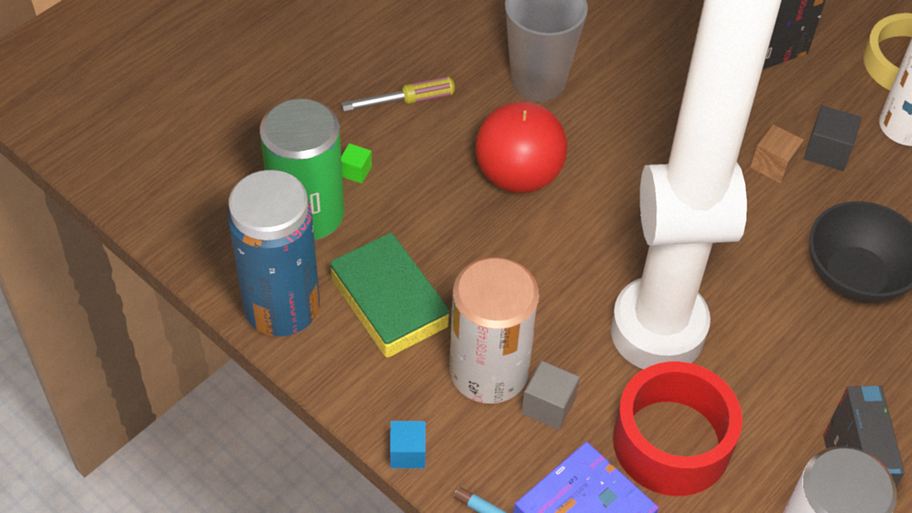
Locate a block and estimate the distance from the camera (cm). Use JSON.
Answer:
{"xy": [355, 163], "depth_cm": 127.3}

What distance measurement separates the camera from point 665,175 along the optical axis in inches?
40.49

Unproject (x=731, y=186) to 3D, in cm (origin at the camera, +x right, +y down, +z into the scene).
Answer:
(20.1, -5.1, 102.5)

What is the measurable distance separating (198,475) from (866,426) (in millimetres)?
1188

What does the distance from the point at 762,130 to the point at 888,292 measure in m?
0.210

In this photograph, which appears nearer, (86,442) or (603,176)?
(603,176)

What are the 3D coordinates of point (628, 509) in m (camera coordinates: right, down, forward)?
(0.132, 0.193, 1.072)

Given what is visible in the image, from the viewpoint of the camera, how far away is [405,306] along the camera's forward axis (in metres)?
1.178

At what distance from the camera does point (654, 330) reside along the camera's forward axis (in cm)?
115.6

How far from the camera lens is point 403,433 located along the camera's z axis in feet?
3.630

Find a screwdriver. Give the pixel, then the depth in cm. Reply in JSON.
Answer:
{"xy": [407, 94], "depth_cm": 133.3}

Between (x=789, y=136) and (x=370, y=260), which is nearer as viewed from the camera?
(x=370, y=260)

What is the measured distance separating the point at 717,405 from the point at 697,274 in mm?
111

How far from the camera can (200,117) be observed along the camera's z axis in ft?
4.364

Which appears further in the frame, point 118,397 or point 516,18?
point 118,397

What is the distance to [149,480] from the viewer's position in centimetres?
201.1

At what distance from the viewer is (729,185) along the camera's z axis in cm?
102.0

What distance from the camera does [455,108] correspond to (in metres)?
1.345

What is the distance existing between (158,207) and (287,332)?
18.8cm
